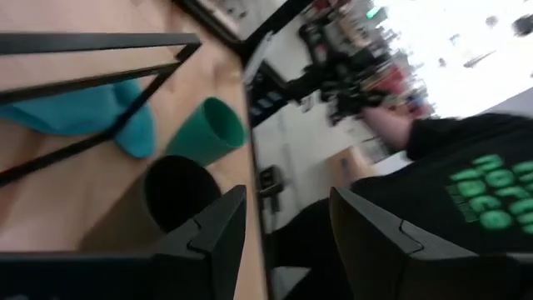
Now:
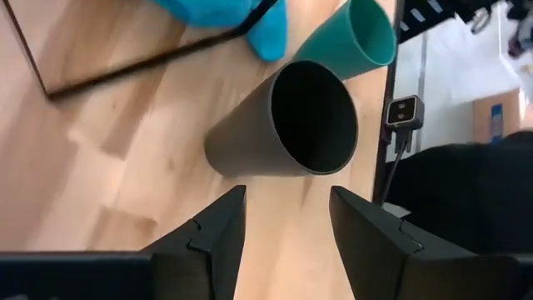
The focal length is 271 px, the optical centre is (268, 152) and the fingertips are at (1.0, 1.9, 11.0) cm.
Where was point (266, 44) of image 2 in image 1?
[134, 144]
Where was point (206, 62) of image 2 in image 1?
[73, 167]
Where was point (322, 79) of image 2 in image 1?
[187, 171]
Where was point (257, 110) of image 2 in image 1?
[132, 207]
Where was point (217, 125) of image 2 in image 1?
[94, 226]
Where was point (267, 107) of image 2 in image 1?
[141, 202]
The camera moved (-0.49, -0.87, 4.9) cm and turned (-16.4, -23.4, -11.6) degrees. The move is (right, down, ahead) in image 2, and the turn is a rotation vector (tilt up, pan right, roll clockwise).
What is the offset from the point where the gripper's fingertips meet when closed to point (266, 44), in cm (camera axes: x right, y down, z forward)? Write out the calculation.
Match in image 1: (134, 144)
Lens distortion: small
Corrected for the turn = (134, 144) rotated by (16.4, 23.4, 11.6) degrees = (262, 53)
Shift in y = 53 - 44 = 9 px, too small to triangulate
Depth by eye: about 29.9 cm
Right of the camera = (x - centre x) * depth / focal length = (266 - 268) * 29.9 / 271 = -0.2 cm
Down from the camera = (y - centre y) * depth / focal length = (44 - 152) * 29.9 / 271 = -11.9 cm
From the fingertips = (right, down, depth) - fingertips = (-0.2, -11.9, 29.9) - (1.0, 1.9, 11.0) = (-1.2, -13.8, 18.9) cm
Would the fingertips close on that exact spot? no
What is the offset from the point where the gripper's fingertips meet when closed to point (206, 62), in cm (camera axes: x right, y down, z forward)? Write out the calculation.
Match in image 1: (73, 167)
Lens distortion: small
Corrected for the turn = (73, 167) rotated by (16.4, 23.4, 11.6) degrees = (212, 68)
Shift in x = 212 - 206 = 6 px, too small to triangulate
Depth by eye: about 27.8 cm
Right of the camera = (x - centre x) * depth / focal length = (206 - 268) * 27.8 / 271 = -6.4 cm
Down from the camera = (y - centre y) * depth / focal length = (62 - 152) * 27.8 / 271 = -9.2 cm
From the fingertips = (right, down, depth) - fingertips = (-6.4, -9.2, 27.8) - (1.0, 1.9, 11.0) = (-7.4, -11.1, 16.8) cm
Would the fingertips close on that exact spot? no
